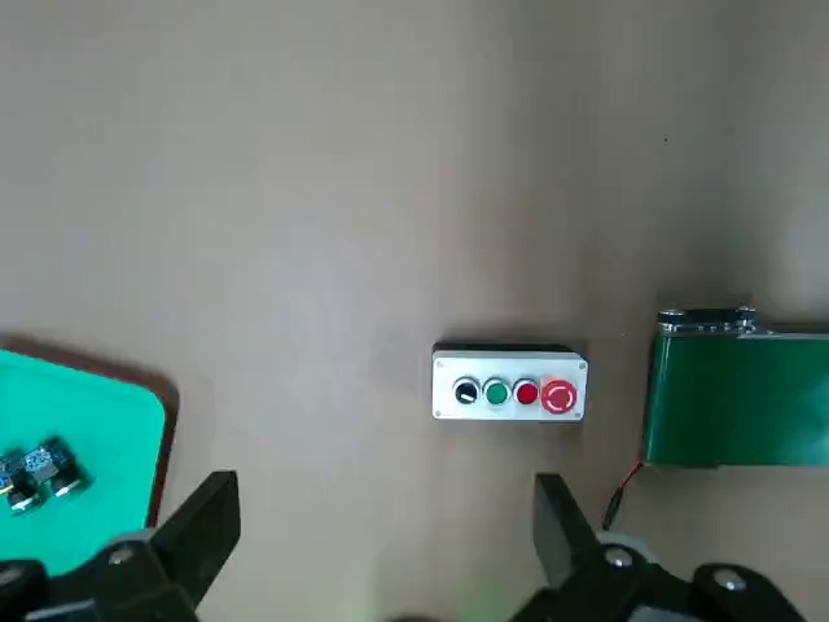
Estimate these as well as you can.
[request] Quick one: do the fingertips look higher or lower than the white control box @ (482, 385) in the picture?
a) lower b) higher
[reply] a
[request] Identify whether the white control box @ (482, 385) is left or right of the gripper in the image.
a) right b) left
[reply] a
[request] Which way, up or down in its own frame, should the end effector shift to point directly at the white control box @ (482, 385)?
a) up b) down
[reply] b
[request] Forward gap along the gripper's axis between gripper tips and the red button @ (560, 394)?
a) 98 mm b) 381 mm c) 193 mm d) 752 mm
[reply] b
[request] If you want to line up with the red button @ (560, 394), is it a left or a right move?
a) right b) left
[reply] a
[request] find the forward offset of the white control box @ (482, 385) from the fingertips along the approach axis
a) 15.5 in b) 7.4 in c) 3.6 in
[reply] a
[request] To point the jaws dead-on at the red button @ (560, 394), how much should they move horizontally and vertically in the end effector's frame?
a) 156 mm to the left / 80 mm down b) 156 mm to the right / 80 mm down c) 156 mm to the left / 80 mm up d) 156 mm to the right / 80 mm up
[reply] b
